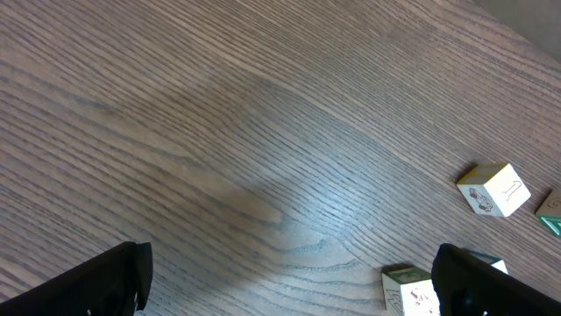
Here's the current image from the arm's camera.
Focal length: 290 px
For the jaws to reach the green-marked cube at 409,290, they need to travel 9.0 cm to the right, 9.7 cm down and 6.6 cm forward.
